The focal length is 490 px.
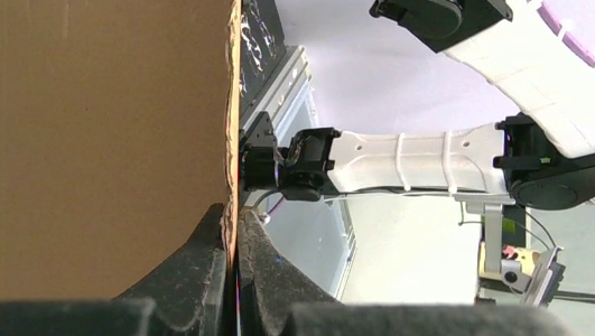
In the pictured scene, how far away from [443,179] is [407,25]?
249 millimetres

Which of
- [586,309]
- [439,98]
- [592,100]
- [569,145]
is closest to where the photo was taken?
[592,100]

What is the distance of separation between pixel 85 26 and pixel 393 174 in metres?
0.438

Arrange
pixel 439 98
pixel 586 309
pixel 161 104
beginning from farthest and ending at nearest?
1. pixel 586 309
2. pixel 439 98
3. pixel 161 104

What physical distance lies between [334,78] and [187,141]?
0.768 metres

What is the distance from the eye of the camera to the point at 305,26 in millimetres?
843

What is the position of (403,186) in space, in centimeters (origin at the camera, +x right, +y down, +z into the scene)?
(12.2, 2.1, 58.5)

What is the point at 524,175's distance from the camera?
50.3 centimetres

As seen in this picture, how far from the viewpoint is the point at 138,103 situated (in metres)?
0.179

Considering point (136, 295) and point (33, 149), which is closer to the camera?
point (136, 295)

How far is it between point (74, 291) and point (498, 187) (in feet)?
1.478

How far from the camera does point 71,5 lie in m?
0.202

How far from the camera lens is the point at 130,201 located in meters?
0.180

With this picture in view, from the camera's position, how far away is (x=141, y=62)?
7.02 inches

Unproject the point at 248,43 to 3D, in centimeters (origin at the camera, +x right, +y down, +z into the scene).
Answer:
(-7.4, -18.4, 70.5)

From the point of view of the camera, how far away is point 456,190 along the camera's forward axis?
0.563m

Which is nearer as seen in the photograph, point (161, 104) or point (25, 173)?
point (161, 104)

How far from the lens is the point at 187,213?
163 mm

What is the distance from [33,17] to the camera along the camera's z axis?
21.9cm

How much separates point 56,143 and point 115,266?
6.8 cm

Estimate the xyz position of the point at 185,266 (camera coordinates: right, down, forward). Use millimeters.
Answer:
(-22, 19, 92)

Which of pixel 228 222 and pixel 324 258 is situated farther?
pixel 324 258

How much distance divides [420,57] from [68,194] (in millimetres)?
723
